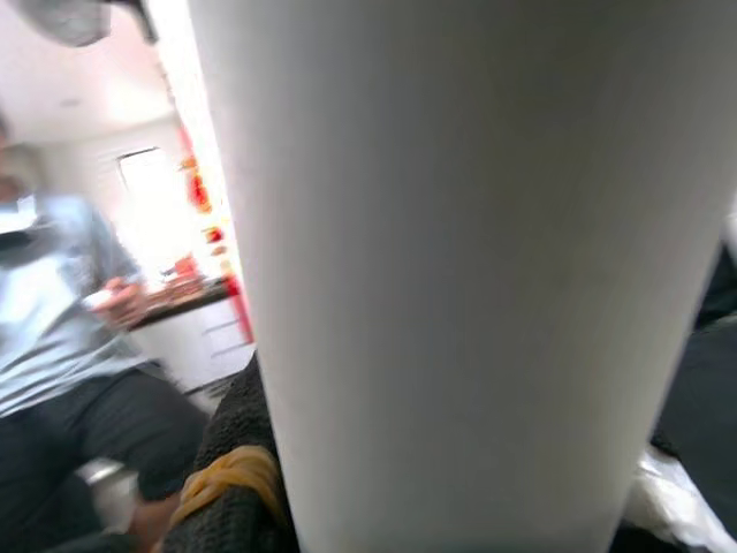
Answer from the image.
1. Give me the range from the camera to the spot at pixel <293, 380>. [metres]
Estimated at 0.061 m.
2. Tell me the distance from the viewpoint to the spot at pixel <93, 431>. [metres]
Estimated at 0.913 m.
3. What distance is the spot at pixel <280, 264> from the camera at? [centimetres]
It's 5.6 cm away.
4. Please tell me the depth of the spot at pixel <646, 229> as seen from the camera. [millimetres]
About 49 mm.
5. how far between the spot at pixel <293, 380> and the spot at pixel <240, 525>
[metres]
Best guess: 0.022 m.
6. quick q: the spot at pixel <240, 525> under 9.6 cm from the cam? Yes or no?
Yes.
